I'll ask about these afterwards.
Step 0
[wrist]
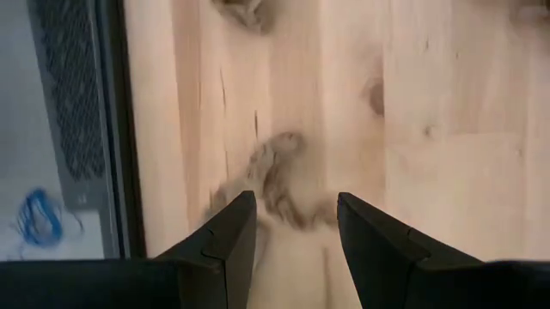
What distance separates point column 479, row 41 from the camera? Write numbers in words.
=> eighteen centimetres
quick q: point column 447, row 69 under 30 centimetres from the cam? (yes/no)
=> yes
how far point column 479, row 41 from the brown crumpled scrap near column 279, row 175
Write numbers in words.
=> seventeen centimetres
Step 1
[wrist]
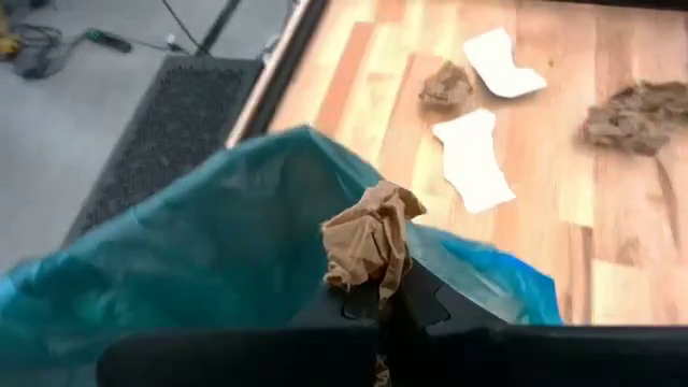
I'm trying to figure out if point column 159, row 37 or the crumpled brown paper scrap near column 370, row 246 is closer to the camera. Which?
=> the crumpled brown paper scrap near column 370, row 246
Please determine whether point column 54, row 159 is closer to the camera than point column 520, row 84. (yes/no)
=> no
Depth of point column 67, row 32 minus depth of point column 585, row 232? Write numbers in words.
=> one hundred fifty-four centimetres
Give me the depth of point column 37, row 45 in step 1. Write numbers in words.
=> one hundred eighty-three centimetres
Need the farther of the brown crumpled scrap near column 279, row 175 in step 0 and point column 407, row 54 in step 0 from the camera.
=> the brown crumpled scrap near column 279, row 175 in step 0
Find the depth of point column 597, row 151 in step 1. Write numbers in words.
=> thirty-six centimetres
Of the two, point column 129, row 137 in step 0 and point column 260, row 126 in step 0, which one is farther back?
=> point column 129, row 137 in step 0
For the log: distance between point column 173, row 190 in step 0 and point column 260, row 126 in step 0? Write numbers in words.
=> eleven centimetres
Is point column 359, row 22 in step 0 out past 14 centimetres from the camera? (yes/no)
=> yes
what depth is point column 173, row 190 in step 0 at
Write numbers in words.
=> twenty-six centimetres
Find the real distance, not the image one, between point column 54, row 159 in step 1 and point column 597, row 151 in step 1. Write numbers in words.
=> one hundred ninety centimetres
